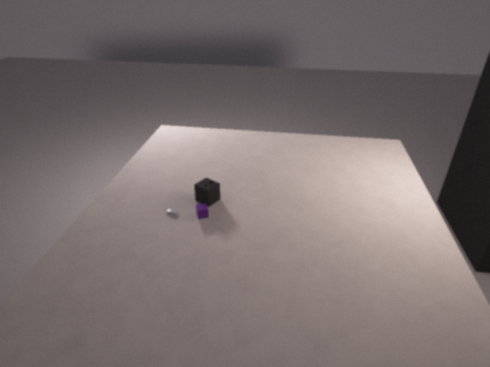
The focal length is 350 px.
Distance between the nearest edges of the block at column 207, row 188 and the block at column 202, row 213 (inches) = 1.0
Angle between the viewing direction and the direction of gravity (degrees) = 58
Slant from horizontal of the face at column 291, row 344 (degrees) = 0
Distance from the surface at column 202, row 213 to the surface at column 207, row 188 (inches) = 3.4
